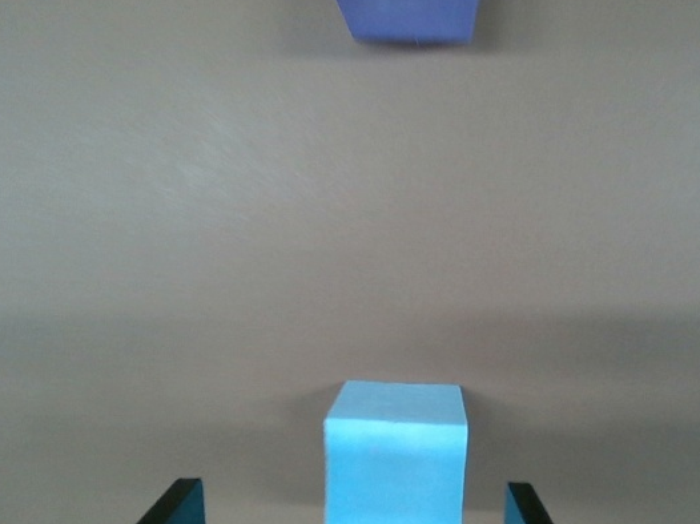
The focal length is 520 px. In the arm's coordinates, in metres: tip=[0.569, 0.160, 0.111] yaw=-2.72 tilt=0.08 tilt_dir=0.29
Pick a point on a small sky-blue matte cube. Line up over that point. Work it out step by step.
Small sky-blue matte cube: at (397, 466)
Where the gripper would land: (375, 437)
Error right in the picture ≈ 0.009 m
Error up in the picture ≈ -0.013 m
Picture right, in the arm's axes = (cos(yaw), sin(yaw)) = (cos(-2.72), sin(-2.72)) = (-0.912, -0.409)
Picture up, in the arm's axes = (-sin(yaw), cos(yaw)) = (0.409, -0.912)
Move = error right × picture right + error up × picture up = 0.009 × (-0.912, -0.409) + (-0.013) × (0.409, -0.912) = (-0.014, 0.008) m
Goal = tip + move = (0.569, 0.160) + (-0.014, 0.008) = (0.555, 0.168) m
Distance to move = √((-0.014)² + 0.008²) = 0.016 m
Lined up before the move (within 0.02 m)? 0.016 < 0.02, so yes
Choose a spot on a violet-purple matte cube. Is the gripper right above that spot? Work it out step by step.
Violet-purple matte cube: at (410, 12)
Where the gripper would land: (375, 437)
Error right in the picture ≈ 0.015 m
Error up in the picture ≈ 0.177 m
Picture right, in the arm's axes = (cos(yaw), sin(yaw)) = (cos(-2.72), sin(-2.72)) = (-0.912, -0.409)
Picture up, in the arm's axes = (-sin(yaw), cos(yaw)) = (0.409, -0.912)
Move = error right × picture right + error up × picture up = 0.015 × (-0.912, -0.409) + 0.177 × (0.409, -0.912) = (0.059, -0.168) m
Goal = tip + move = (0.569, 0.160) + (0.059, -0.168) = (0.628, -0.008) m
Distance to move = √(0.059² + (-0.168)²) = 0.178 m
Lined up (within 0.02 m)? 0.178 ≥ 0.02, so no
